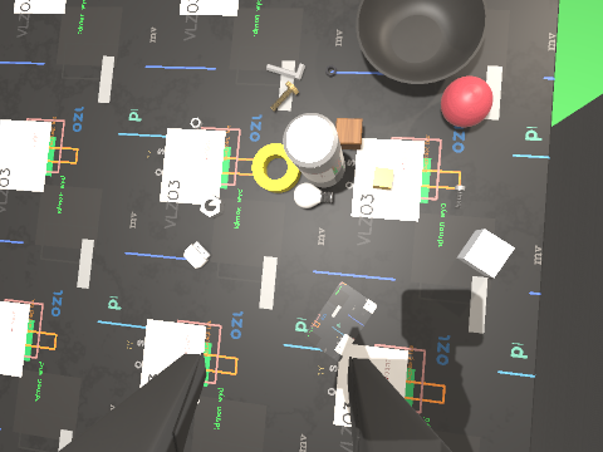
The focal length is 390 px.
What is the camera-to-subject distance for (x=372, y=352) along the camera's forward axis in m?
0.478

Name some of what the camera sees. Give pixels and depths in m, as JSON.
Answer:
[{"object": "bulb", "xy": [310, 196], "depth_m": 0.471}, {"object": "can", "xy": [314, 148], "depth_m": 0.366}, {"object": "cube", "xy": [382, 178], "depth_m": 0.465}, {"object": "block", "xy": [485, 252], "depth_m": 0.428}, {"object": "bolt", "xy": [459, 195], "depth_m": 0.463}, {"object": "card", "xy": [339, 322], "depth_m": 0.485}]

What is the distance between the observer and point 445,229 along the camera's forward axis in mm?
471

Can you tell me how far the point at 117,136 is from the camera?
550 millimetres

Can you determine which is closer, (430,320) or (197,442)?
(430,320)

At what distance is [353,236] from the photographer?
0.489 metres

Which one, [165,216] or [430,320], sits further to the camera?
[165,216]

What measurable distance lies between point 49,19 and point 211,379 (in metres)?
0.560

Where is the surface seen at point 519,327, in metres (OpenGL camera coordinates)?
(0.257, -0.119, -0.451)

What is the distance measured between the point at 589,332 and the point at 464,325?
0.481 m

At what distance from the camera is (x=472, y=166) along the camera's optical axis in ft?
1.540

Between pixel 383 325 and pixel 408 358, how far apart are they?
0.159 feet

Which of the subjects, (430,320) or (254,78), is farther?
(254,78)

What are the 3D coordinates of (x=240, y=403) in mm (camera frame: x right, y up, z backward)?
(-77, -227, -502)

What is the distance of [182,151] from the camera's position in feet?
1.749

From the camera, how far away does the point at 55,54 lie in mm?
573

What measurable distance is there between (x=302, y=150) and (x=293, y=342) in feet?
0.829

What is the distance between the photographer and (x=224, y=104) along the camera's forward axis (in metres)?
0.527
